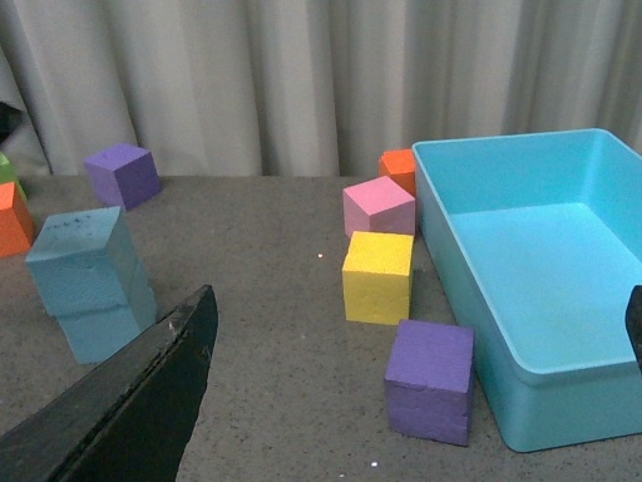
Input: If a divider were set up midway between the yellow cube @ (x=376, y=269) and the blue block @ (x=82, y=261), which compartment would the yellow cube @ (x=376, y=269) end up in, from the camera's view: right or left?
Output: right
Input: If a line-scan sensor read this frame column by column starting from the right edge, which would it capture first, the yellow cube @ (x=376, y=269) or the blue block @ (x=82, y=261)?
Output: the yellow cube
